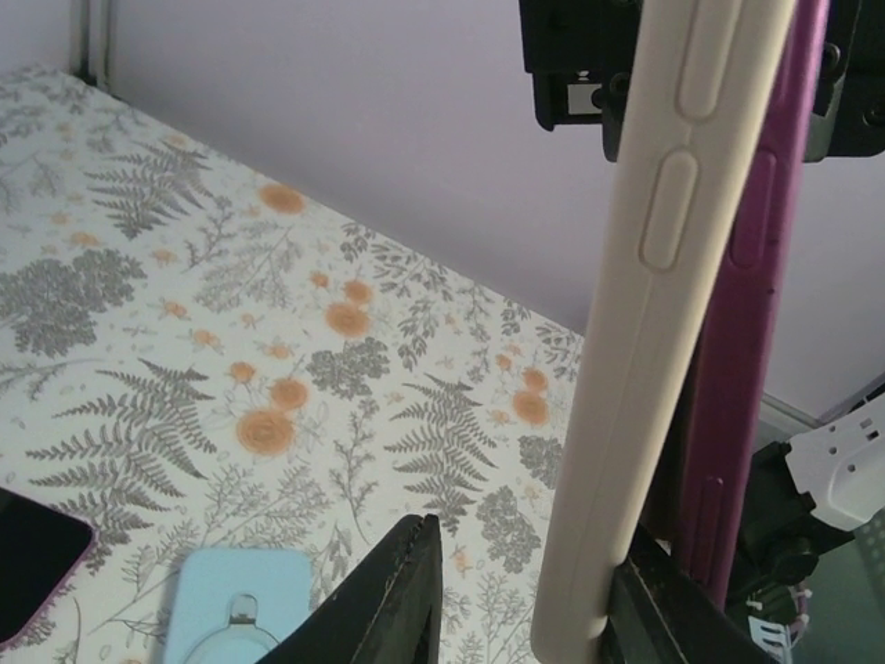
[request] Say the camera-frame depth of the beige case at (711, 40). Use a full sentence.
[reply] From where the picture was taken, the beige case at (711, 40) is about 50 mm away.
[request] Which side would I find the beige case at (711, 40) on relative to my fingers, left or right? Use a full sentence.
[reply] To line up with the beige case at (711, 40), the gripper must shift right.
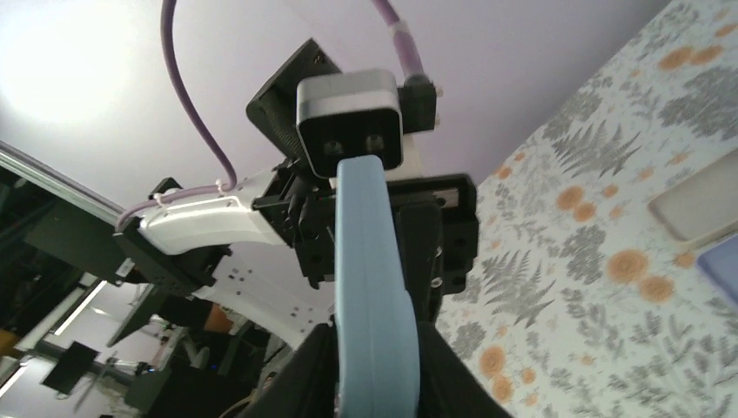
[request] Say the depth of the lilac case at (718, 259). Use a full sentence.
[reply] From where the picture was taken, the lilac case at (718, 259) is about 332 mm away.
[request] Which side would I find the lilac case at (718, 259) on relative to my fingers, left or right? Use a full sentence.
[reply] To line up with the lilac case at (718, 259), the gripper must shift right.
